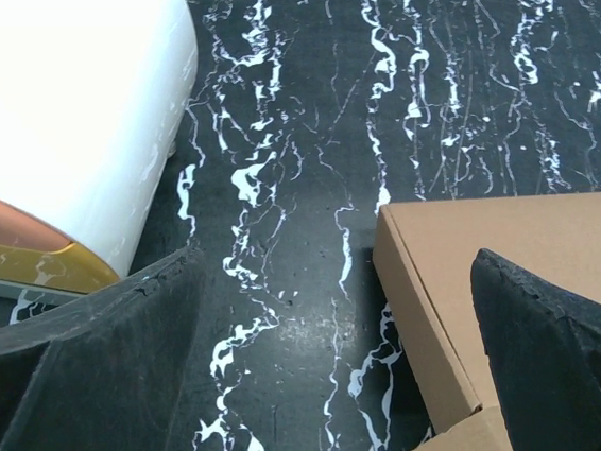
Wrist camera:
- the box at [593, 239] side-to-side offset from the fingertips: Right 196 millimeters
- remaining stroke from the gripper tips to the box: 123 millimeters
